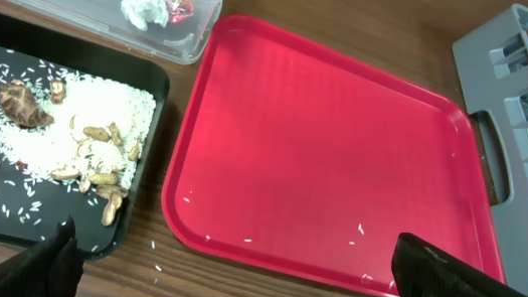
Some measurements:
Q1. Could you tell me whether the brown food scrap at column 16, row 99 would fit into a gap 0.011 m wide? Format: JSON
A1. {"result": false}

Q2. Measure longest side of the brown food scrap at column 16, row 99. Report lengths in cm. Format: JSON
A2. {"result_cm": 4.5}

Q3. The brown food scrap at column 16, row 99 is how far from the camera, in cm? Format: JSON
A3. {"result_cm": 27.2}

